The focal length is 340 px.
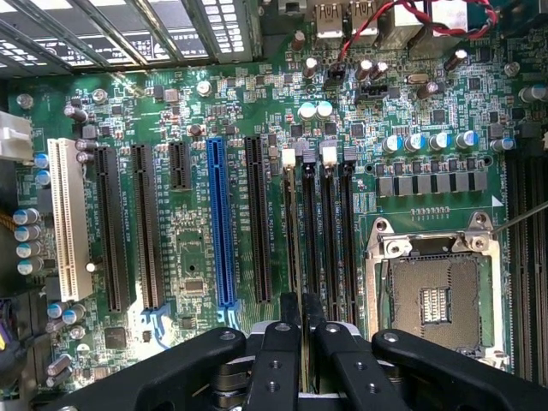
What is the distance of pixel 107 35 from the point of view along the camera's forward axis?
149mm

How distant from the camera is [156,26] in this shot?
0.481ft

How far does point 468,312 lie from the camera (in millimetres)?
190

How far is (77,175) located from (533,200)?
253 mm

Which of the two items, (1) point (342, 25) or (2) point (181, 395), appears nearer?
(2) point (181, 395)

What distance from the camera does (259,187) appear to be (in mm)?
186

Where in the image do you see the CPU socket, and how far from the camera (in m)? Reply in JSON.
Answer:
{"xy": [431, 294], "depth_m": 0.190}

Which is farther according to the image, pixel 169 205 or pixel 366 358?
pixel 169 205

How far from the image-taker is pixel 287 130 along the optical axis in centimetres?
18.8

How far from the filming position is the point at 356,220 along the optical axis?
190 millimetres

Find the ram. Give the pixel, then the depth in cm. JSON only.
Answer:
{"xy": [293, 231], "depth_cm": 18.8}

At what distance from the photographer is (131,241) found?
7.53 inches

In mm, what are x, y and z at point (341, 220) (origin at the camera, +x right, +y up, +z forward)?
(38, -6, 188)

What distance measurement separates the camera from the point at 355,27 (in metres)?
0.172

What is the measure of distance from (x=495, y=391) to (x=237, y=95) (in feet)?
0.556

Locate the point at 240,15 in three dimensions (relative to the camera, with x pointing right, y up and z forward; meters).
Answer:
(-0.014, 0.081, 0.139)

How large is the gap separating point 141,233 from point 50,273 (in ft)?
0.196

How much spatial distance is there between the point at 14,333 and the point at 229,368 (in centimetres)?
12.7

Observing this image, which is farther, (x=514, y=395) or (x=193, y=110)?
(x=193, y=110)
